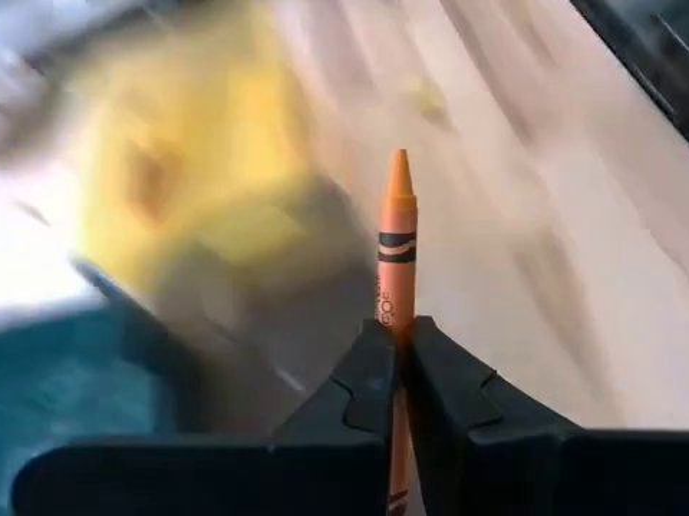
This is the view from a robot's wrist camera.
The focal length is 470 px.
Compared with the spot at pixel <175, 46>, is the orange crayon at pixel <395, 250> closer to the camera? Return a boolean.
True
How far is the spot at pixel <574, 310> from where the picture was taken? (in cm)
27.9 centimeters, roughly.
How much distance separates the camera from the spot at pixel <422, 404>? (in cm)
Around 7.9 centimeters.
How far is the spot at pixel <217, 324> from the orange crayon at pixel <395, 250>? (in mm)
Looks like 288 millimeters.
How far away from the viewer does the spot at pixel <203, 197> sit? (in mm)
Close to 435 millimeters.
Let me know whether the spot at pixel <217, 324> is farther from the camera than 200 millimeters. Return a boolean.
True
